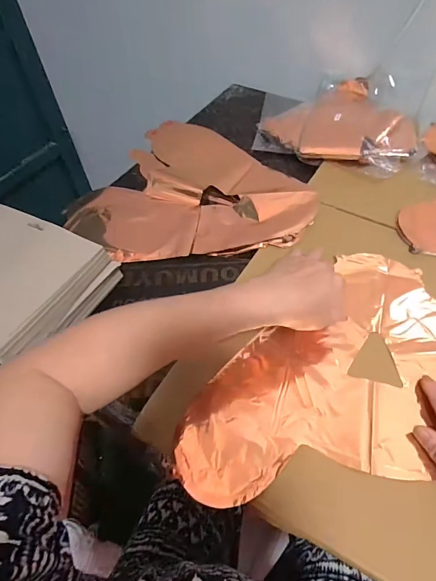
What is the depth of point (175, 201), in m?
0.603
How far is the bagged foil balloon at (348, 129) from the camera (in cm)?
73.4
